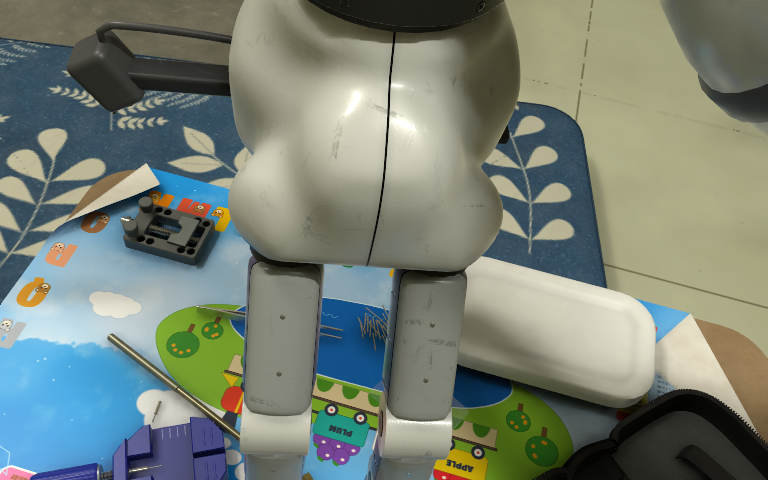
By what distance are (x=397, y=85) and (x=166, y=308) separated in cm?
39.1

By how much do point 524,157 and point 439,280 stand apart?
33.62 inches

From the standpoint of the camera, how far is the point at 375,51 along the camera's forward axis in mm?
225

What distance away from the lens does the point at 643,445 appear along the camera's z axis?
0.527 metres

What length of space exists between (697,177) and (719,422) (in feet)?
2.626

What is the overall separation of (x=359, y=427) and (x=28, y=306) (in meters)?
0.271

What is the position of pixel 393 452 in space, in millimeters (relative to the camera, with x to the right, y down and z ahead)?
(4, 89, 300)

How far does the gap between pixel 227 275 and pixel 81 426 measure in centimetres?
15.7

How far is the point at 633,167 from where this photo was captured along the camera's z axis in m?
1.244

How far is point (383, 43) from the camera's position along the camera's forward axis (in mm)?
224

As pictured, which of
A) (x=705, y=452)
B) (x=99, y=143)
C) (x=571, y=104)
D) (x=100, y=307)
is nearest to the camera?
(x=705, y=452)

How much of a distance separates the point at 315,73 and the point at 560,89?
1.195m

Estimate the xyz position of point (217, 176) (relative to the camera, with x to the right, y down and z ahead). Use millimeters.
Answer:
(-235, -89, 1014)

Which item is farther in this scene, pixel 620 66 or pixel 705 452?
pixel 620 66

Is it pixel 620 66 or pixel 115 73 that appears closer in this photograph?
pixel 115 73

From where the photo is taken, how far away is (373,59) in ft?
0.742

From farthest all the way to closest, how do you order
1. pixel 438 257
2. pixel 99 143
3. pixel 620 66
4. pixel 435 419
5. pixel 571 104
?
pixel 620 66, pixel 571 104, pixel 99 143, pixel 435 419, pixel 438 257

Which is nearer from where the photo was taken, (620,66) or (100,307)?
(100,307)

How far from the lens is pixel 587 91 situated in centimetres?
136.1

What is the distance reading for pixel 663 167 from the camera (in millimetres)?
1252

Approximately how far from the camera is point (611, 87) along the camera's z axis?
4.514 ft

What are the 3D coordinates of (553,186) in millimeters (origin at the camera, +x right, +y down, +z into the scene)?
(252, -80, 1069)

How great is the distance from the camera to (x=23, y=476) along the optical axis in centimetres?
47.4
